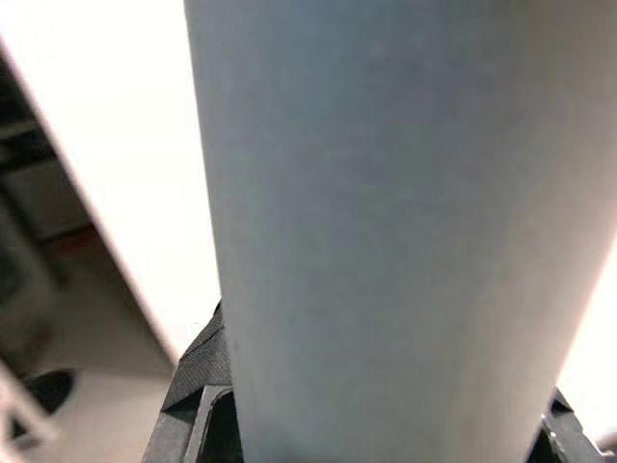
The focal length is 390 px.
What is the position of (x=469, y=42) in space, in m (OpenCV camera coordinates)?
(0.023, -0.026, 0.055)

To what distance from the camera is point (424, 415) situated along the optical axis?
6.9 centimetres

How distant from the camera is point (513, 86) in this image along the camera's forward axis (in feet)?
0.176

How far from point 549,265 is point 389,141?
28mm

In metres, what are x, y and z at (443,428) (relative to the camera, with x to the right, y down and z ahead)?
(0.025, 0.038, 0.074)

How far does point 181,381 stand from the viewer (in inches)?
2.85

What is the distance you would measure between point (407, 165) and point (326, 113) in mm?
13

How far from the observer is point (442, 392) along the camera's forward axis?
6.7cm

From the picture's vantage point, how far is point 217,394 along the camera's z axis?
68 millimetres

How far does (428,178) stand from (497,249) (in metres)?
0.013

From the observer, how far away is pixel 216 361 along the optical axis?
7.3cm

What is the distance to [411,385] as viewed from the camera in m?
0.063

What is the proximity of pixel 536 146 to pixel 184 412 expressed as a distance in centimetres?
7.0

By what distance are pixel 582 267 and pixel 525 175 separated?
17mm

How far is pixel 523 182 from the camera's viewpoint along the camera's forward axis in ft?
0.171

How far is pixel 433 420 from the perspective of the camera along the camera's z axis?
0.071 metres

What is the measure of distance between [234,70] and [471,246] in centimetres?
4.2

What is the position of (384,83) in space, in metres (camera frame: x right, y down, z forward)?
(0.010, -0.019, 0.054)
